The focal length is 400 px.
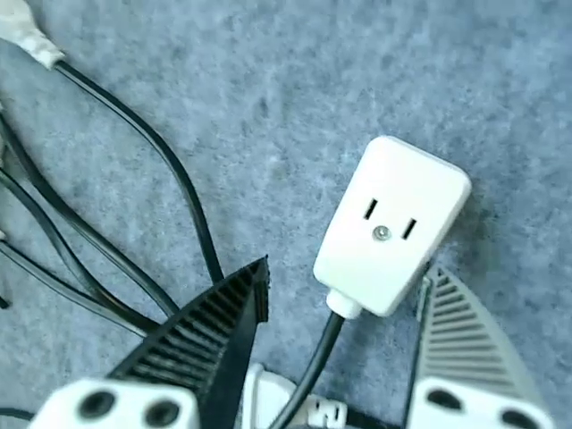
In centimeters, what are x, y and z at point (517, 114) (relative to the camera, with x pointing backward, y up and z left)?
(-11.6, 2.9, -6.7)

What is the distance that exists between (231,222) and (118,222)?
5.4cm

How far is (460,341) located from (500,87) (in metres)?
0.074

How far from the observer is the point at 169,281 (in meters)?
0.170

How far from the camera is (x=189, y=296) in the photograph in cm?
16.9

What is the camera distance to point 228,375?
3.71 inches

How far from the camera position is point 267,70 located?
13.9 cm

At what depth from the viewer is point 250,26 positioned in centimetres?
13.8

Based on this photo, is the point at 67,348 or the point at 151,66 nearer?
the point at 151,66

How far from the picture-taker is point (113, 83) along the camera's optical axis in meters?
0.161

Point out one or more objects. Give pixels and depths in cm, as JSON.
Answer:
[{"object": "white outlet socket", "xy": [393, 224], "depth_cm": 11.4}]

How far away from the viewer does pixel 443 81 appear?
0.121m

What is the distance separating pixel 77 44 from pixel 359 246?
138 millimetres

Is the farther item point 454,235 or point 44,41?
point 44,41

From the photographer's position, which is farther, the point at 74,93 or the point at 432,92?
the point at 74,93

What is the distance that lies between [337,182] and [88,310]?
0.440 feet

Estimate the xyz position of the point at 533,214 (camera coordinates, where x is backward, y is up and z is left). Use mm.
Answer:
(-120, 0, -73)

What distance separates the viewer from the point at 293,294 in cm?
15.2
